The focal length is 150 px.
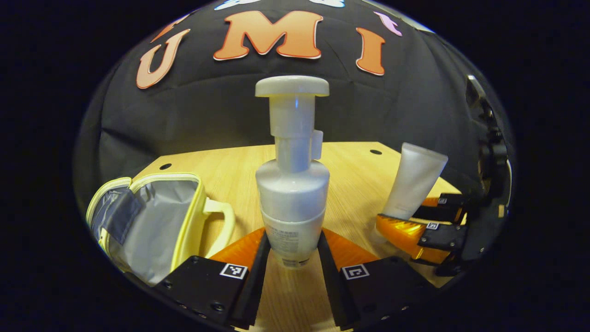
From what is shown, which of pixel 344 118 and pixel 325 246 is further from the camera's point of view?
pixel 344 118

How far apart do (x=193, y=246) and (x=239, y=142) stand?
0.494 meters

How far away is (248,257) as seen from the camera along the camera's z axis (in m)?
0.085

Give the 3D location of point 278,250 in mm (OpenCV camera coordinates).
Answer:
(-15, 81, 112)

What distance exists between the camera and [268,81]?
0.208ft

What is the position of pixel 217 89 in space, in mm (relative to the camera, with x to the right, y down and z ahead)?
(-276, -323, 394)

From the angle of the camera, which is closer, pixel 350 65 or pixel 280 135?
pixel 280 135

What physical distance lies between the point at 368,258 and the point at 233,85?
0.585m

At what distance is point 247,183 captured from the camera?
371 millimetres

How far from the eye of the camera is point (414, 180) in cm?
12.4

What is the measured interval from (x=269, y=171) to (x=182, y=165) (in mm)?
536

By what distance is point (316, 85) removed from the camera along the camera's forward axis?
0.210ft

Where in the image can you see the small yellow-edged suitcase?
(152, 221)

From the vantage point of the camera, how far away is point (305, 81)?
61 millimetres

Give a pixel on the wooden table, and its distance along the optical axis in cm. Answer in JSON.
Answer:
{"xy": [355, 175], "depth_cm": 40.1}

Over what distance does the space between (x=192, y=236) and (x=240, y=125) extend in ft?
1.569

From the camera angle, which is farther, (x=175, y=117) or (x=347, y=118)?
(x=347, y=118)

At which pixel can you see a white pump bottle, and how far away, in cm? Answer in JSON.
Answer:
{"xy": [292, 184], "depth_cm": 8.1}

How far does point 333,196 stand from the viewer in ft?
1.055

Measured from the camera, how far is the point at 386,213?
0.167 metres
